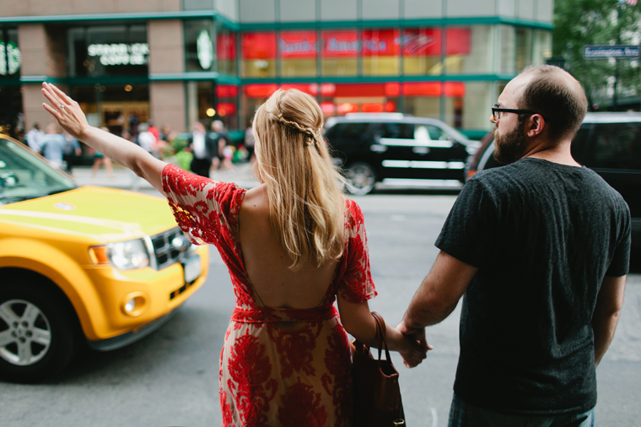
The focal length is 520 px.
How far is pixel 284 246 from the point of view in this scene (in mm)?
1647

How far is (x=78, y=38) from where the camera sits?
19.9 meters

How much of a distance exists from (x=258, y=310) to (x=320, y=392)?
349 millimetres

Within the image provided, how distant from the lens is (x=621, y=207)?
162cm

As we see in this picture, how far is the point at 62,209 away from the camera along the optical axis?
150 inches

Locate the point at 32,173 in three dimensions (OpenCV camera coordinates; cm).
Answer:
(-249, -35, 445)

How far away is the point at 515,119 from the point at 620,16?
32.7 meters

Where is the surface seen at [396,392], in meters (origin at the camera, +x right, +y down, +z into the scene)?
(0.25, 0.58, 1.68)

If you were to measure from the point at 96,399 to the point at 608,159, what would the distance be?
240 inches

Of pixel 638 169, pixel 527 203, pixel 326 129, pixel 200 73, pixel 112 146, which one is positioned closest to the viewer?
pixel 527 203

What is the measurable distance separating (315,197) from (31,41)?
71.9 ft

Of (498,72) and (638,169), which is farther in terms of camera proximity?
(498,72)

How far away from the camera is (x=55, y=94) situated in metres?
1.96

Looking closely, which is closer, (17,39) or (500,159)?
(500,159)

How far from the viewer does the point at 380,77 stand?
20878 millimetres

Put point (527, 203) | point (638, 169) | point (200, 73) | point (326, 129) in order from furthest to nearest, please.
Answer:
point (200, 73) > point (326, 129) > point (638, 169) > point (527, 203)

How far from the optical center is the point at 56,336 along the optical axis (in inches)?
140

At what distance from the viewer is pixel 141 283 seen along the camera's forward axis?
11.7 ft

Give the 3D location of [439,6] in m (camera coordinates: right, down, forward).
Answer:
(4.70, -8.16, 20.31)

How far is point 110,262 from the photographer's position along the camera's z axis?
11.5 ft

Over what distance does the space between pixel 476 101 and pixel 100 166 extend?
50.9ft

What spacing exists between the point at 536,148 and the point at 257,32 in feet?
69.8

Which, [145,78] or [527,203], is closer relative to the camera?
[527,203]
